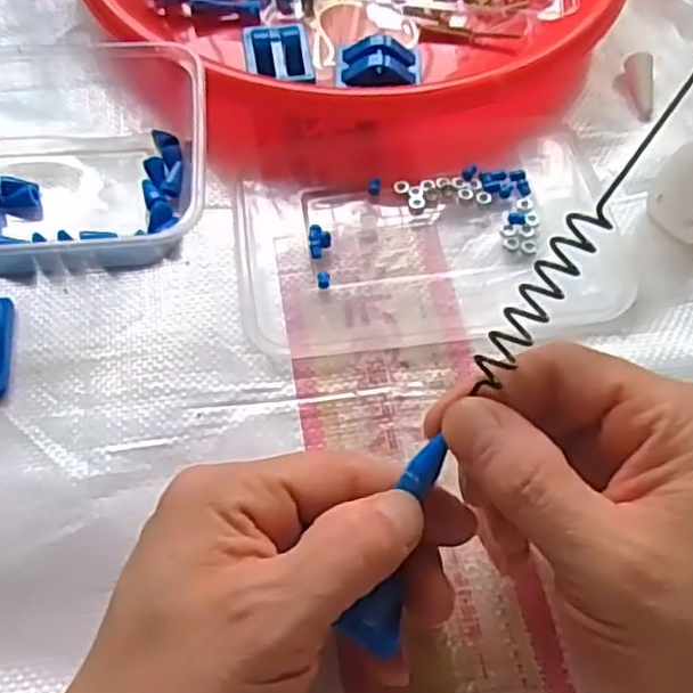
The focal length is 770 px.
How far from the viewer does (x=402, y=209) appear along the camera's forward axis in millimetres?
351

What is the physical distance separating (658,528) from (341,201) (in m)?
0.212

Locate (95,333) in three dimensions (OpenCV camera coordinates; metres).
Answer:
(-0.106, -0.006, 0.323)

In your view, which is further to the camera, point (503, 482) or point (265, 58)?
point (265, 58)

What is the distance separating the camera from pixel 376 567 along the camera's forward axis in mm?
197

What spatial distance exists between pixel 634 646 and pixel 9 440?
9.01 inches

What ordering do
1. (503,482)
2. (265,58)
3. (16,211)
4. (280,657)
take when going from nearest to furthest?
(280,657) → (503,482) → (16,211) → (265,58)

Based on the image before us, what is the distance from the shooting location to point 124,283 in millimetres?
337

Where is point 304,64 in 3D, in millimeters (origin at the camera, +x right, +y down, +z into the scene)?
(-22, -147, 393)

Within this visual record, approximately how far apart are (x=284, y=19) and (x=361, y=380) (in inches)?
8.89

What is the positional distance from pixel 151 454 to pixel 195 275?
8.4 cm

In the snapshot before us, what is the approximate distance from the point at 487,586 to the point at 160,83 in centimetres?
26.8

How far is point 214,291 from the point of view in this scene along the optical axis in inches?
13.05

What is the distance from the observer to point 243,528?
0.684ft

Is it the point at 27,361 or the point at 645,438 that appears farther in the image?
the point at 27,361

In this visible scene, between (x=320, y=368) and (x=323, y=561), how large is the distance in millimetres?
132

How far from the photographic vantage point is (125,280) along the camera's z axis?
33.8 cm

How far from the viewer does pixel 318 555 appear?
0.191 m

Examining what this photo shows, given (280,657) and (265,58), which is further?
(265,58)

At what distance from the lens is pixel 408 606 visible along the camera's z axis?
23.2 cm

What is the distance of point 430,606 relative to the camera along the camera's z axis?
233 mm

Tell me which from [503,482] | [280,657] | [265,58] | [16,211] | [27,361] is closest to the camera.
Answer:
[280,657]

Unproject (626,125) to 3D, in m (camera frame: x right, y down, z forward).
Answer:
(0.145, -0.114, 0.390)
